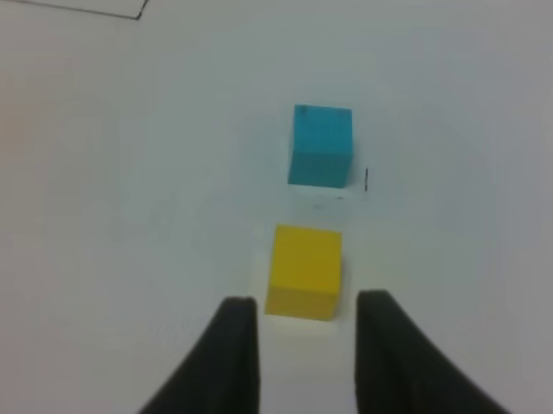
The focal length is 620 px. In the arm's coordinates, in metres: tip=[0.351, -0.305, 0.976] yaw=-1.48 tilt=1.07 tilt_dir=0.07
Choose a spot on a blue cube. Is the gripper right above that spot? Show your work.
Blue cube: at (319, 143)
Spot straight below the gripper: below the picture
Error right in the picture ≈ 0.034 m
Error up in the picture ≈ 0.221 m
Picture right, in the arm's axes = (cos(yaw), sin(yaw)) = (cos(-1.48), sin(-1.48)) = (0.091, -0.996)
Picture up, in the arm's axes = (-sin(yaw), cos(yaw)) = (0.996, 0.091)
Move = error right × picture right + error up × picture up = 0.034 × (0.091, -0.996) + 0.221 × (0.996, 0.091) = (0.223, -0.014) m
Goal = tip + move = (0.351, -0.305) + (0.223, -0.014) = (0.574, -0.319) m
Length of the move = √(0.223² + (-0.014)²) = 0.223 m
Lined up (within 0.02 m)? 0.223 ≥ 0.02, so no
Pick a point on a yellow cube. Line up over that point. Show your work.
Yellow cube: at (304, 267)
Spot straight below the gripper: below the picture
Error right in the picture ≈ 0.021 m
Error up in the picture ≈ 0.131 m
Picture right, in the arm's axes = (cos(yaw), sin(yaw)) = (cos(-1.48), sin(-1.48)) = (0.091, -0.996)
Picture up, in the arm's axes = (-sin(yaw), cos(yaw)) = (0.996, 0.091)
Move = error right × picture right + error up × picture up = 0.021 × (0.091, -0.996) + 0.131 × (0.996, 0.091) = (0.132, -0.009) m
Goal = tip + move = (0.351, -0.305) + (0.132, -0.009) = (0.483, -0.314) m
Length of the move = √(0.132² + (-0.009)²) = 0.132 m
Lined up before the move (within 0.02 m)? 0.132 ≥ 0.02, so no
